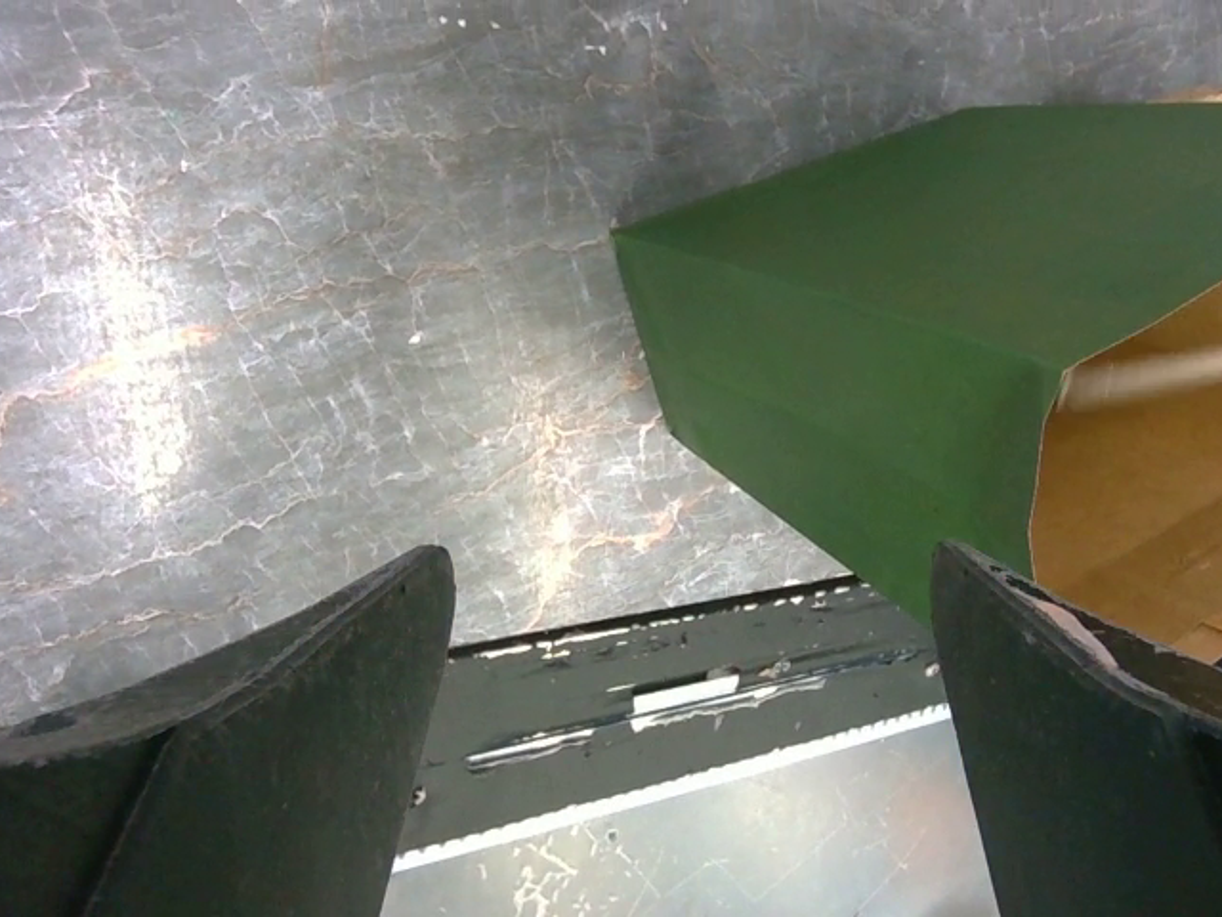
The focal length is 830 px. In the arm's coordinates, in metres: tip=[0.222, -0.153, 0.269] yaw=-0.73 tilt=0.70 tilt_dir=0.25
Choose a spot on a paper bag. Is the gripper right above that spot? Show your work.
Paper bag: pixel (873, 297)
Spot straight below the gripper: (447, 339)
Error right in the image ≈ 0.083 m
Error up in the image ≈ 0.036 m
Image right, in the arm's axes = (cos(yaw), sin(yaw)) = (cos(-0.73), sin(-0.73)) = (0.745, -0.667)
Image up, in the arm's axes = (-sin(yaw), cos(yaw)) = (0.667, 0.745)
Move = error right × image right + error up × image up = 0.083 × (0.745, -0.667) + 0.036 × (0.667, 0.745) = (0.086, -0.029) m
Goal = tip + move = (0.222, -0.153) + (0.086, -0.029) = (0.308, -0.182) m
Length of the move = √(0.086² + (-0.029)²) = 0.091 m
Lined up (within 0.02 m)? 0.091 ≥ 0.02, so no
